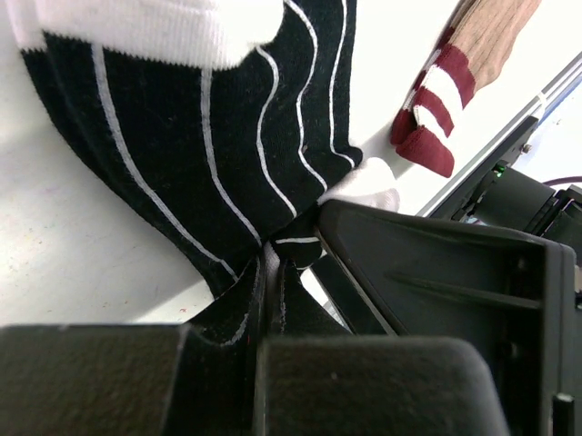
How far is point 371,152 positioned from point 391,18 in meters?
0.065

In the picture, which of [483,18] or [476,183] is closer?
[483,18]

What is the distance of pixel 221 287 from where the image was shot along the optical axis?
0.470 ft

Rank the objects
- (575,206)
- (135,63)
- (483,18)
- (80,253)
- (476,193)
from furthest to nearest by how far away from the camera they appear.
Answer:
(476,193) → (575,206) → (483,18) → (80,253) → (135,63)

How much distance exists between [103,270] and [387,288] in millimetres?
94

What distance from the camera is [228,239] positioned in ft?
0.417

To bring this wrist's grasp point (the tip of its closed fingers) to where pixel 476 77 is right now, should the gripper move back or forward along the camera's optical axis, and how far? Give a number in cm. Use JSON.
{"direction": "forward", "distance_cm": 4.9}

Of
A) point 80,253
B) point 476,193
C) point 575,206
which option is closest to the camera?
point 80,253

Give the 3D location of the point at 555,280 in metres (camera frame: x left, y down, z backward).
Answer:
(-0.087, 0.020, -0.116)

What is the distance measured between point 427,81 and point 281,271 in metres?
0.118

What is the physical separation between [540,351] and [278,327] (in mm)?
88

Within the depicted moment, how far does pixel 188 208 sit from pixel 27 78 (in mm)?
52

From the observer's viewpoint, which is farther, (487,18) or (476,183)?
(476,183)

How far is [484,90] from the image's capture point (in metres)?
0.248

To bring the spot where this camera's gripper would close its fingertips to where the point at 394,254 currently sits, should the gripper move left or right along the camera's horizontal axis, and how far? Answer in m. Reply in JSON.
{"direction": "right", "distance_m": 0.045}

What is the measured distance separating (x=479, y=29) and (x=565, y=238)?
0.237m

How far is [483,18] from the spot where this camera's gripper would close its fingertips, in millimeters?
147

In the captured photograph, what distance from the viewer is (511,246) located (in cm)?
12.6

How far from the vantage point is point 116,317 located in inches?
4.74

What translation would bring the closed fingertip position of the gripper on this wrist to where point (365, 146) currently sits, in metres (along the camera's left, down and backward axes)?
(-0.043, -0.054, -0.025)

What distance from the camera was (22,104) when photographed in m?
0.068

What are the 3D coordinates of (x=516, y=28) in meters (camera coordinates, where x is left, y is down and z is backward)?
(-0.129, -0.109, -0.199)

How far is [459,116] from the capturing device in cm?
22.2

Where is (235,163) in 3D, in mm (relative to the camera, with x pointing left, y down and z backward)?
(16, -17, -109)

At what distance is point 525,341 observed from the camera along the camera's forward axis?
11.4 centimetres

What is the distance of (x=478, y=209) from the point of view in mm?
373

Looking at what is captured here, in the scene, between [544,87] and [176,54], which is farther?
[544,87]
